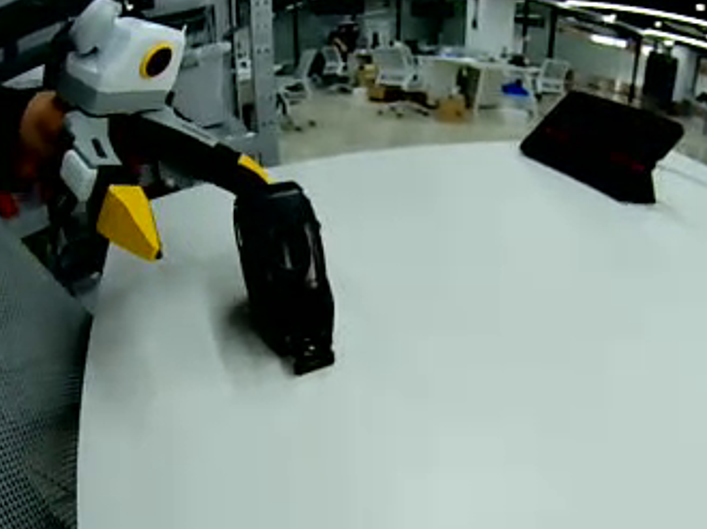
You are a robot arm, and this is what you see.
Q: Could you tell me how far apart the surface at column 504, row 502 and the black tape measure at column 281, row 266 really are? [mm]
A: 161 millimeters.
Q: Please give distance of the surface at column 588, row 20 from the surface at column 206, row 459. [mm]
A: 6318 millimeters.
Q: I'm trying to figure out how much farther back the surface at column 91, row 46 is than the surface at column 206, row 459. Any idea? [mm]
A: 42 millimeters.
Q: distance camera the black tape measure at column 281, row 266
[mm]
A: 242 millimeters.
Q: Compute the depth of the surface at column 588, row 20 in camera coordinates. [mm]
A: 4673 millimeters.
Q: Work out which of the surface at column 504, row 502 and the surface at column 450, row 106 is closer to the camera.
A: The surface at column 504, row 502.
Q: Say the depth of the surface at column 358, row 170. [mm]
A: 556 millimeters.
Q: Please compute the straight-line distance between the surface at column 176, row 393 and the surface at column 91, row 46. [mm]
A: 231 millimeters.
